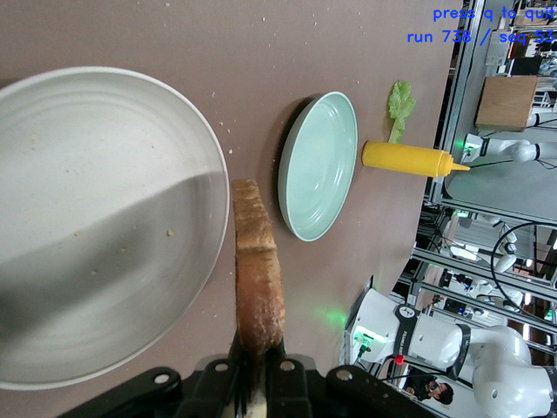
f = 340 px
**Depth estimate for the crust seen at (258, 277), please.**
about 5.1 in

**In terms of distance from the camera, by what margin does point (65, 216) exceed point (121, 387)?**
about 3.8 in

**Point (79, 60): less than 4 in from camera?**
no

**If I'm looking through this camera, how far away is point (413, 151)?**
about 23.4 in

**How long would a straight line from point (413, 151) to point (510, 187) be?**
about 80.4 in

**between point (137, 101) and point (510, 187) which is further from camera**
point (510, 187)

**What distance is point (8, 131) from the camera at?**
about 6.4 in

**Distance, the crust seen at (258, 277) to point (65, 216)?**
about 5.7 in

